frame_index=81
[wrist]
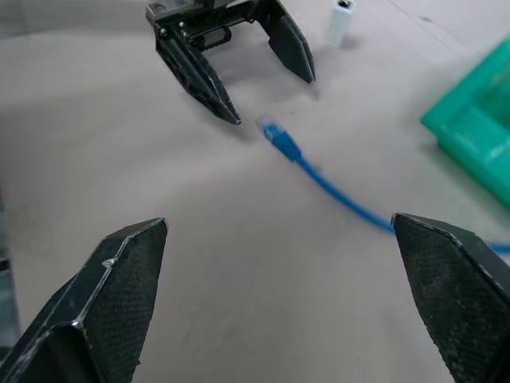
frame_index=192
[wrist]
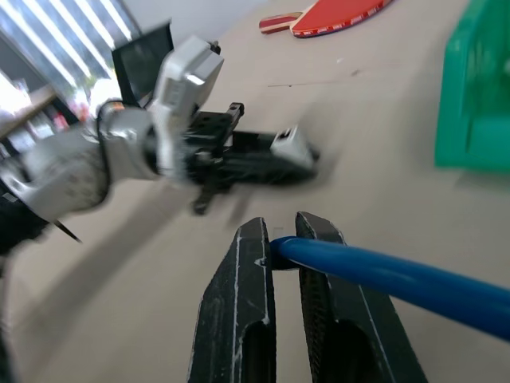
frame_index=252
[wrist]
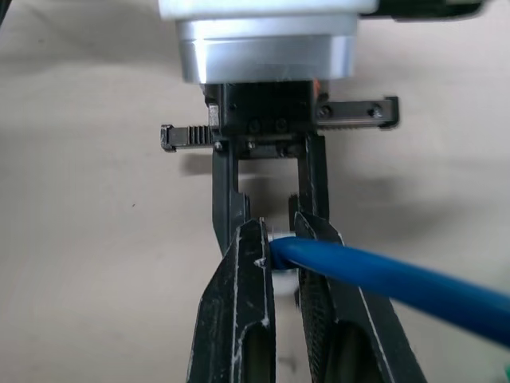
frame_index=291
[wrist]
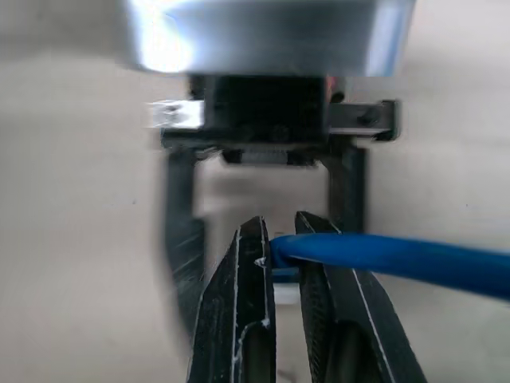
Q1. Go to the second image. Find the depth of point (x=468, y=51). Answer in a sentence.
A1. Point (x=468, y=51) sits about 171 millimetres away.

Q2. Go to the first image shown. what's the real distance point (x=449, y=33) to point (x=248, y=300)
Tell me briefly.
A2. About 337 millimetres.

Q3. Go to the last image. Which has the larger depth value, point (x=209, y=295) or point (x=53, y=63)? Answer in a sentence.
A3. Point (x=53, y=63), it's more distant.

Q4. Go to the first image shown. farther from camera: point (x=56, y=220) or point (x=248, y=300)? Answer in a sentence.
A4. The more distant is point (x=56, y=220).

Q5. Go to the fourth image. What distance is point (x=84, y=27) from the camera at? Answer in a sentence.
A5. The camera is 183 millimetres from point (x=84, y=27).

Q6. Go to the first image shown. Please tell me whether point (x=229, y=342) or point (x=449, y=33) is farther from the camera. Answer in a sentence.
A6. Point (x=449, y=33) is the more distant one.

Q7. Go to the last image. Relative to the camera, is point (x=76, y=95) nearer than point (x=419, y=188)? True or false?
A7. False.

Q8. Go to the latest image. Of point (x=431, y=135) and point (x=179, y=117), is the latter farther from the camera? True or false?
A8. False.

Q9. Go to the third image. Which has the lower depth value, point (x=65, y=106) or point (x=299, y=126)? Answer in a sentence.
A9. Point (x=299, y=126) is nearer.

